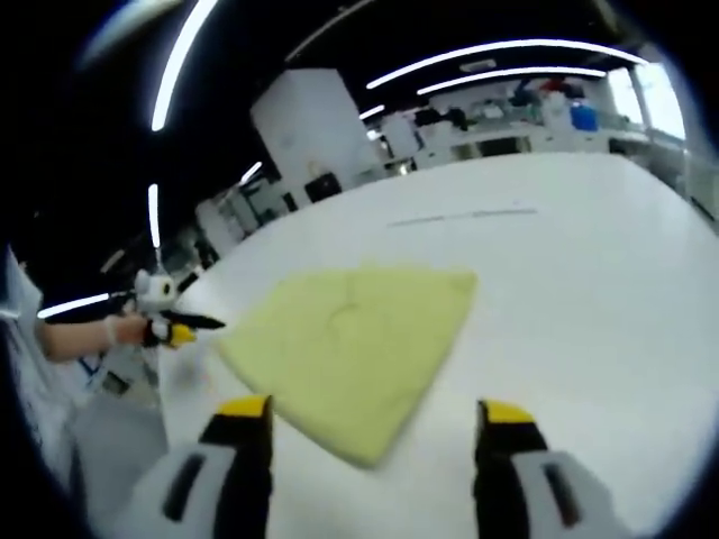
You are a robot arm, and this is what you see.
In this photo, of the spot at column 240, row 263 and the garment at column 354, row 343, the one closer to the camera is the garment at column 354, row 343.
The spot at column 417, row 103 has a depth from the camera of 396.6 centimeters.
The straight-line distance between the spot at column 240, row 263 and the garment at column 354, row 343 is 92.3 centimeters.
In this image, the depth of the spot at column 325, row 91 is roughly 227.6 centimeters.
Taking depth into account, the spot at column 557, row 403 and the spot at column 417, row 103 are 582.3 centimeters apart.
